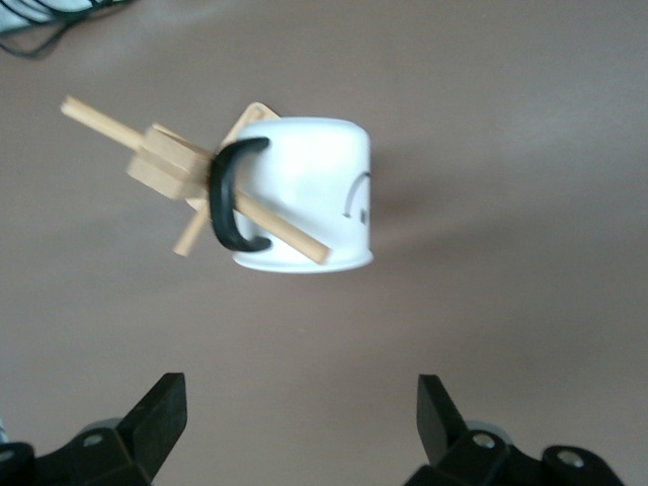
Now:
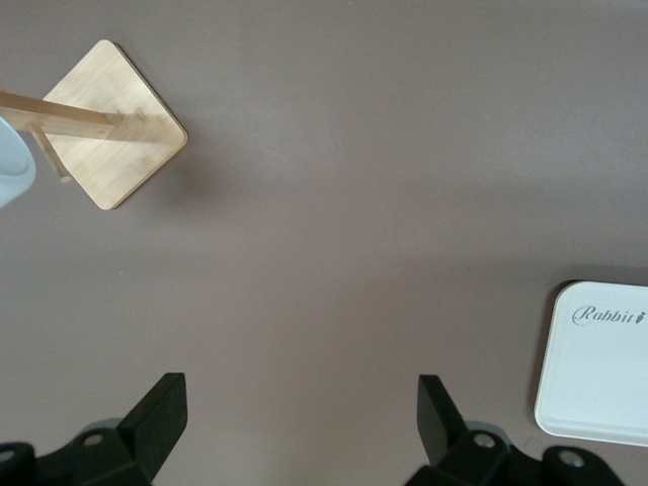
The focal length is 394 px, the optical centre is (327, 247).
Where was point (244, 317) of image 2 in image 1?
[439, 340]
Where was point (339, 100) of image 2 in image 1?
[491, 107]
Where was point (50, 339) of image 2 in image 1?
[236, 420]
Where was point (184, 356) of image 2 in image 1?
[384, 398]
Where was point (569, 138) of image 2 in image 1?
out of view
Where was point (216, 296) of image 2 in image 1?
[406, 326]
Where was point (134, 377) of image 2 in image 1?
[333, 435]
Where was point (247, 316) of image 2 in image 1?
[442, 338]
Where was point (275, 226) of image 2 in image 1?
[454, 240]
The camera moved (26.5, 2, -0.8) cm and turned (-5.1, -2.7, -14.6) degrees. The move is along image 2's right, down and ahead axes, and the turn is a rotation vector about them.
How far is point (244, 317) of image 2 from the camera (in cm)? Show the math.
Match in image 1: (439, 340)
Lens distortion: small
Without the rotation = (439, 340) rotated by (5.1, 2.7, 14.6) degrees = (434, 332)
Shift in x = 434 − 244 = 190 px
Pixels from centre = 434 − 327 = 107 px
Depth = (focal length × move right − pixels from centre × move ahead) / shift = (394 × 26.5 − 107 × (-0.8)) / 190 = (10441 − (-85.6)) / 190 = 10526.6 / 190 = 55.4 cm
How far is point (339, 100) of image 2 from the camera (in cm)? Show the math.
Match in image 1: (491, 107)
Lens distortion: small
Without the rotation = (491, 107) rotated by (5.1, 2.7, 14.6) degrees = (555, 114)
Shift in x = 555 − 339 = 216 px
Pixels from centre = 555 − 327 = 228 px
Depth = (focal length × move right − pixels from centre × move ahead) / shift = (394 × 26.5 − 228 × (-0.8)) / 216 = (10441 − (-182.4)) / 216 = 10623.4 / 216 = 49.2 cm
